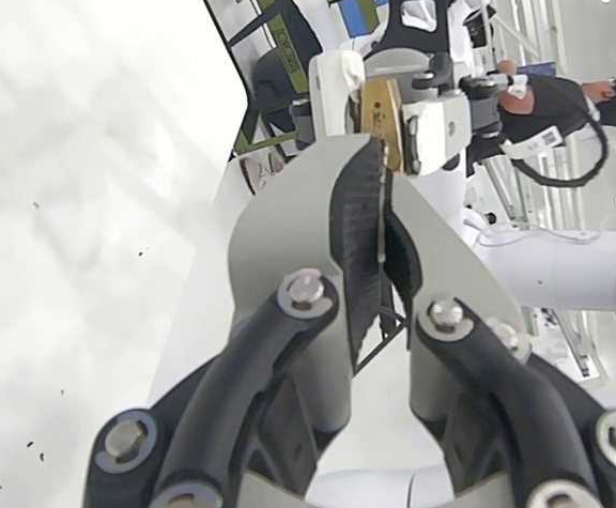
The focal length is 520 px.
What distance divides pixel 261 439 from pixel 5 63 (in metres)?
0.32

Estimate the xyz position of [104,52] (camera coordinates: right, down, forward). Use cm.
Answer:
(-16.0, -15.7, 40.8)

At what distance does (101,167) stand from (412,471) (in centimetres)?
32.2

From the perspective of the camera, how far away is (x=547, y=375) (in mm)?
82

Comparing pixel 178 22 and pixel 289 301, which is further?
pixel 178 22

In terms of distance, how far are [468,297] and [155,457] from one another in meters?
0.06

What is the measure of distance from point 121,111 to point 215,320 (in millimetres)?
1541

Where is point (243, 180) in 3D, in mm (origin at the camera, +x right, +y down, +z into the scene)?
(-293, -335, 2377)

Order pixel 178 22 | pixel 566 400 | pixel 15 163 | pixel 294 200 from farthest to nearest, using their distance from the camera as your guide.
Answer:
pixel 178 22 → pixel 15 163 → pixel 294 200 → pixel 566 400

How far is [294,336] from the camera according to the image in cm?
8.7

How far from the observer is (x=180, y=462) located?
72 mm

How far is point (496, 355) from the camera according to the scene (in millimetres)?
82

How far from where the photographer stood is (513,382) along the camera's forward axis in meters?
0.08

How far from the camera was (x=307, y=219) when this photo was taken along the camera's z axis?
105 millimetres

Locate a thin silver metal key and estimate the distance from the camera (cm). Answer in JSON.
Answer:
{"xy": [381, 228], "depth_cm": 12.1}

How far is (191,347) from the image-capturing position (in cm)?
172.0

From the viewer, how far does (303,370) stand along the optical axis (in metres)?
0.09

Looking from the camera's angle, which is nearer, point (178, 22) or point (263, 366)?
point (263, 366)
